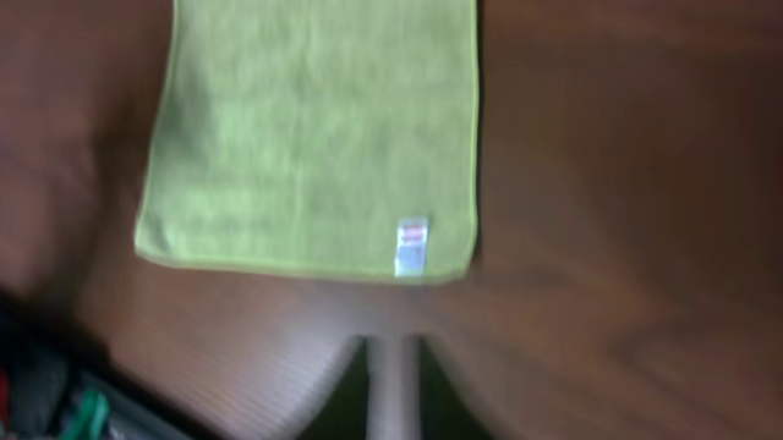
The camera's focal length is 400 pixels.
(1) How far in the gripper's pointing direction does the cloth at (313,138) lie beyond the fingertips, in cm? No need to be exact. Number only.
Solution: 26
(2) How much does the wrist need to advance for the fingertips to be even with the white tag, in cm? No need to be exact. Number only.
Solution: 20
